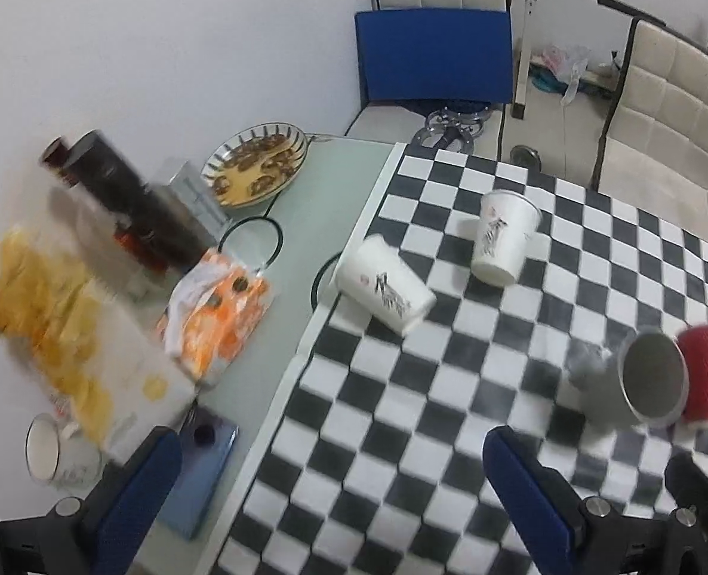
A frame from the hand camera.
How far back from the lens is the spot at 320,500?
About 12.9 inches.
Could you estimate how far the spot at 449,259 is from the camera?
Roughly 16.8 inches.
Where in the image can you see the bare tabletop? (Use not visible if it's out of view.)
328,204
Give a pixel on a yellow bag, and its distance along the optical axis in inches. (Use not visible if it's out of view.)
52,317, 10.4 inches
